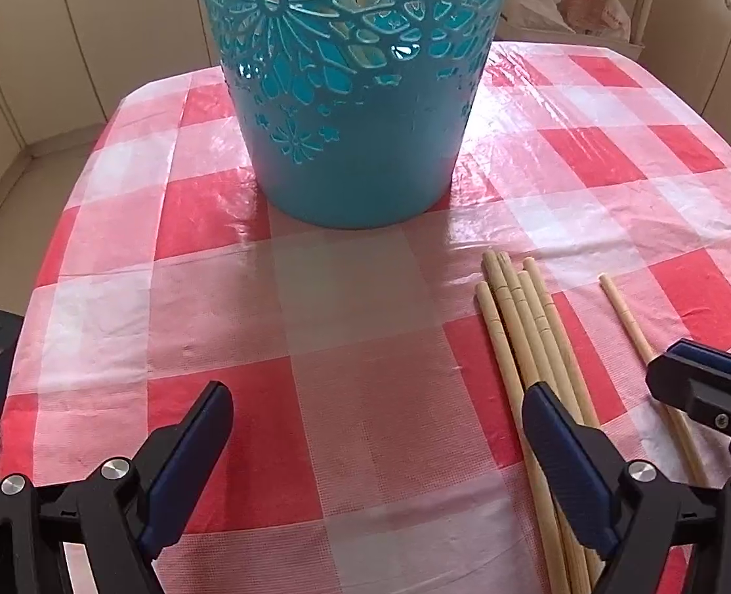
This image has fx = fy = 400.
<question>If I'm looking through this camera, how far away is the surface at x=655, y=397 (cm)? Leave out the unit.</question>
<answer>12.0</answer>
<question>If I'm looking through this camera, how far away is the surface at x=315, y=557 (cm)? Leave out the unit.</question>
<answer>9.9</answer>
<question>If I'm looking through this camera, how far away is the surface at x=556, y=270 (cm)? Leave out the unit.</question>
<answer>15.8</answer>
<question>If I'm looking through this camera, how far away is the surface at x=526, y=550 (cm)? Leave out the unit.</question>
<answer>9.8</answer>
